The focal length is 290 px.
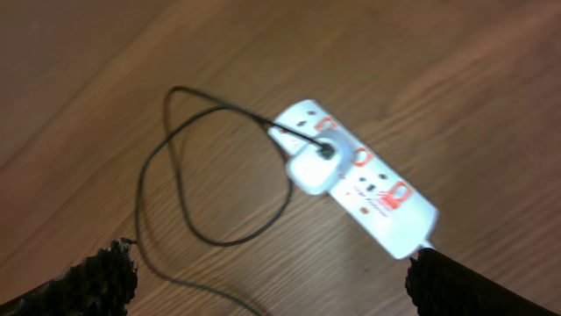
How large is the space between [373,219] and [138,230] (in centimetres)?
33.0

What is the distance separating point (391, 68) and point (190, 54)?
0.29 m

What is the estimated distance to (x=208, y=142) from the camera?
404 mm

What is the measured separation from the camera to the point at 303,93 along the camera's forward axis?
1.217 feet

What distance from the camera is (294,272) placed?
337 millimetres

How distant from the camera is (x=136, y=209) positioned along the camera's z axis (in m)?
0.42

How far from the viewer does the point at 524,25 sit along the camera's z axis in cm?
30.4

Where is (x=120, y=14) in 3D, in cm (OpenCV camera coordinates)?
(-24.9, -22.4, 44.5)

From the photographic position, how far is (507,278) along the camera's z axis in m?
0.27

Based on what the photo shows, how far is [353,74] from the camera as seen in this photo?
0.35 metres

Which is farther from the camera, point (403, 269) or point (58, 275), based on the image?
point (58, 275)

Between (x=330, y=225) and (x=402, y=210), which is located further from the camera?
(x=330, y=225)

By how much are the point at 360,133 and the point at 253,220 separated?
0.560ft

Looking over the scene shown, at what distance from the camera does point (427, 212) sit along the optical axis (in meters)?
0.28

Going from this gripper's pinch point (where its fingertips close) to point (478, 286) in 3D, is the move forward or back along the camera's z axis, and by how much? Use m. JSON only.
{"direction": "back", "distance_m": 0.026}

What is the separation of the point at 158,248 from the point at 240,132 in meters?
0.20

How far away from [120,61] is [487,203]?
566 mm

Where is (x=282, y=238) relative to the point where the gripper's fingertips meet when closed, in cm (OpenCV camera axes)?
(0.6, 6.5, 25.3)

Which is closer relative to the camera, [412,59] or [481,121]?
[481,121]

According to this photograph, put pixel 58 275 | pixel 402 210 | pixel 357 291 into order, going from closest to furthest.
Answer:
1. pixel 402 210
2. pixel 357 291
3. pixel 58 275

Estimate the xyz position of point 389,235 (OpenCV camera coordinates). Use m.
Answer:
(0.112, 0.079, 0.286)

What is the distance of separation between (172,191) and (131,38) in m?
0.28

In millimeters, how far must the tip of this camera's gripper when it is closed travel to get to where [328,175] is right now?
197

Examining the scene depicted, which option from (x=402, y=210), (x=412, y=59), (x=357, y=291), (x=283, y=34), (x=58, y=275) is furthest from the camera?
(x=58, y=275)

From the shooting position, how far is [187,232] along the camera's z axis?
390 mm

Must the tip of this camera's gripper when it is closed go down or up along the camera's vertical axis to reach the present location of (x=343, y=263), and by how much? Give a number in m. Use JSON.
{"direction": "down", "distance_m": 0.086}

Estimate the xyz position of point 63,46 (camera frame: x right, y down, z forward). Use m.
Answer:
(-0.332, -0.171, 0.436)
